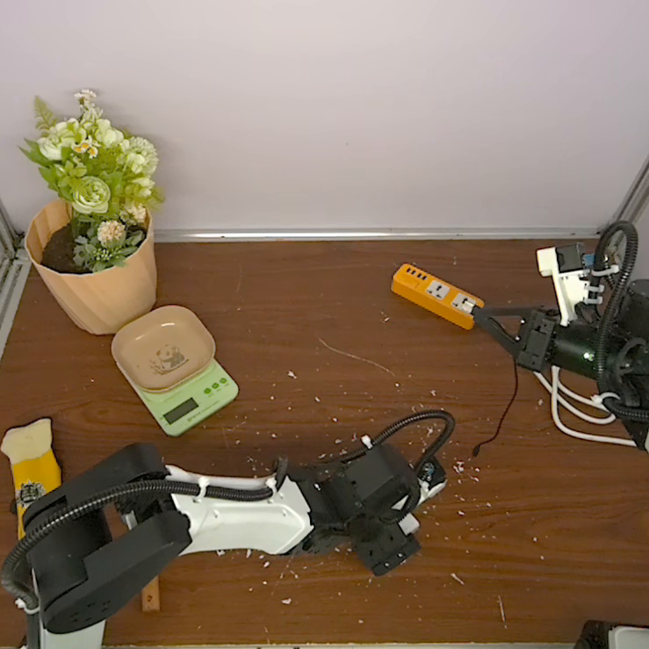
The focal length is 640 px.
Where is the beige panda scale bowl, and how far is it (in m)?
(163, 346), 1.029 m
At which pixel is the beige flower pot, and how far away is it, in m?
(123, 298), 0.992 m
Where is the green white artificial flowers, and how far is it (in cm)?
(106, 177), 94.0 cm
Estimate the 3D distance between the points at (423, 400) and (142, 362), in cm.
45.0
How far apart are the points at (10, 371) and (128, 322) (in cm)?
22.4
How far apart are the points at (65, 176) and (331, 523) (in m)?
0.589
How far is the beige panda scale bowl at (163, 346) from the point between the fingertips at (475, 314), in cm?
49.4
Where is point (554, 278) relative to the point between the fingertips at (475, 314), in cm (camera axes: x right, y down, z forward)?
6.6, -4.3, -7.3
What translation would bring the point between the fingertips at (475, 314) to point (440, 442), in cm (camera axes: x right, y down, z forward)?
-5.9, 14.5, -6.0
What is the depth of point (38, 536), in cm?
43.4
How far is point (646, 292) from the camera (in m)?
0.641
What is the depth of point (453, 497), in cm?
90.3
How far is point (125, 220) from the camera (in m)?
1.024
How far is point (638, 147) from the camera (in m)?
1.095
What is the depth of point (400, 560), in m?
0.774
